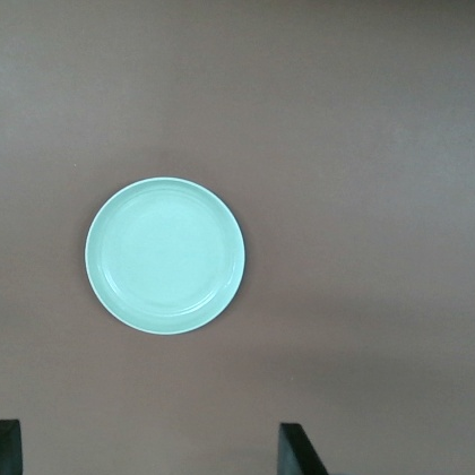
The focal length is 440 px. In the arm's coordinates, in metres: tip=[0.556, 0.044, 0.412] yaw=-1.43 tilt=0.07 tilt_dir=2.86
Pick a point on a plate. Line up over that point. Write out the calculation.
Plate: pixel (165, 249)
Where the gripper would land: (180, 261)
Offset right in the image ≈ -0.019 m
Offset up in the image ≈ 0.017 m
Image right, in the arm's axes = (cos(yaw), sin(yaw)) = (cos(-1.43), sin(-1.43)) = (0.140, -0.990)
Image up, in the arm's axes = (-sin(yaw), cos(yaw)) = (0.990, 0.140)
Move = offset right × image right + offset up × image up = -0.019 × (0.140, -0.990) + 0.017 × (0.990, 0.140) = (0.014, 0.021) m
Target = tip + move = (0.556, 0.044) + (0.014, 0.021) = (0.570, 0.065) m
Distance to move = √(0.014² + 0.021²) = 0.025 m
Lined up already (within 0.02 m)? 0.025 ≥ 0.02, so no
